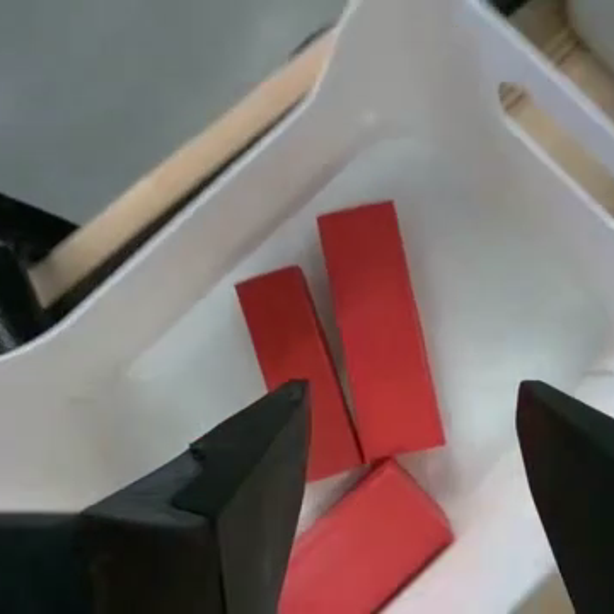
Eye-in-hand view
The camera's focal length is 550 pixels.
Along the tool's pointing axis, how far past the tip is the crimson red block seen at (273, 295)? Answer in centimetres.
9.5 cm.
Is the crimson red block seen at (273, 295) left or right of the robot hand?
Left.
